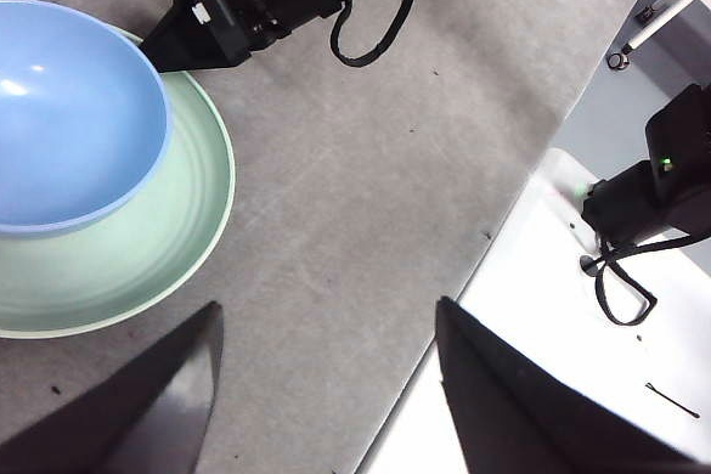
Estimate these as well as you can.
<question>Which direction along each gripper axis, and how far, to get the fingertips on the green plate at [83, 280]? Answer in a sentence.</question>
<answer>The TCP reaches the green plate at [83, 280] after a tool-frame translation of 13.2 cm to the left, 8.0 cm down and 15.2 cm forward.</answer>
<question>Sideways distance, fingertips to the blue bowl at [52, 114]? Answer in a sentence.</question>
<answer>The left/right displacement of the blue bowl relative to the tool tip is 15.4 cm to the left.</answer>
